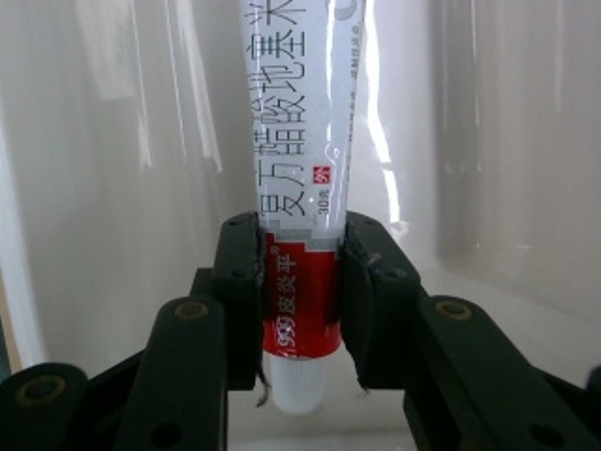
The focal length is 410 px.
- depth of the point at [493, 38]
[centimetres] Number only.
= 20.6
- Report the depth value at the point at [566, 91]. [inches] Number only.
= 8.3
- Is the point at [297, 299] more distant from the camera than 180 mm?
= No.
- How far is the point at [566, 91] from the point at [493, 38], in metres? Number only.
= 0.045
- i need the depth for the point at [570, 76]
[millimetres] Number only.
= 210
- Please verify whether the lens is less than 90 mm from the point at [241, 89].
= No.
